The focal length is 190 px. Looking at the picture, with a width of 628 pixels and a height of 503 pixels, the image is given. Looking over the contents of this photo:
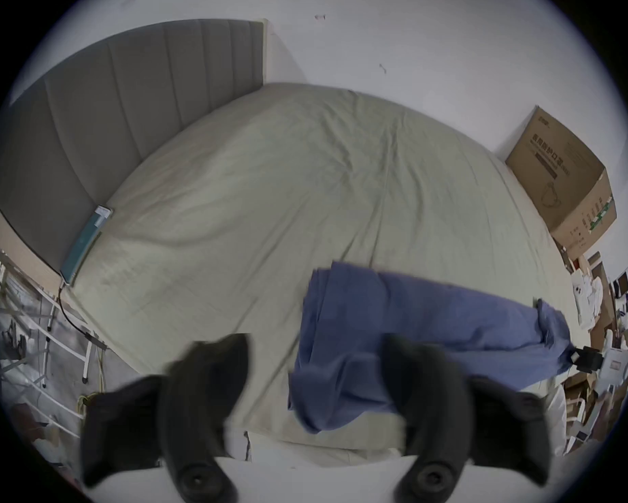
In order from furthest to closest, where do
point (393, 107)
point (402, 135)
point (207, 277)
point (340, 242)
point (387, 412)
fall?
point (393, 107), point (402, 135), point (340, 242), point (207, 277), point (387, 412)

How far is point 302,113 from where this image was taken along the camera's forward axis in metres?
0.46

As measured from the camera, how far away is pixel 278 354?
6.33 inches

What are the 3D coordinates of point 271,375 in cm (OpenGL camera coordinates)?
(-3.9, -11.2, -15.0)

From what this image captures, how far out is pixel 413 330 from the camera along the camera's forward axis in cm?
18.6

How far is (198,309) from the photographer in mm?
172

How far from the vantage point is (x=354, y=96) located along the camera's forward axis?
67.2cm

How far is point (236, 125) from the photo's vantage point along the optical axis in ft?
1.30

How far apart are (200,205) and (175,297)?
0.456ft

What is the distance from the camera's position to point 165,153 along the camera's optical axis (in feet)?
1.07

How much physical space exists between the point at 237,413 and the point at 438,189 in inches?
18.72

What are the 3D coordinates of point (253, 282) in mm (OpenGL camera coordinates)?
(-63, -33, -196)

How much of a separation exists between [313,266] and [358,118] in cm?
51.0

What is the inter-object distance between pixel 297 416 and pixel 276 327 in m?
0.09

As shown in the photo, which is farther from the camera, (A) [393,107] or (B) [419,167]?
(A) [393,107]

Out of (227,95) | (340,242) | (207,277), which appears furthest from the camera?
(227,95)

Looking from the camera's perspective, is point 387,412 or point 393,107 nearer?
point 387,412

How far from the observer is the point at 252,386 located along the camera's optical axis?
142mm

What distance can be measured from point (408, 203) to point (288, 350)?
0.28 metres

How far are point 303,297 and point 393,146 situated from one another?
42.5 cm

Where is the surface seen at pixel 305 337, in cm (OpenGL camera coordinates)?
(-0.8, -8.0, -16.9)

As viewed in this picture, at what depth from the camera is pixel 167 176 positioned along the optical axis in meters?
0.28

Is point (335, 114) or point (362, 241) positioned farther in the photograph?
point (335, 114)
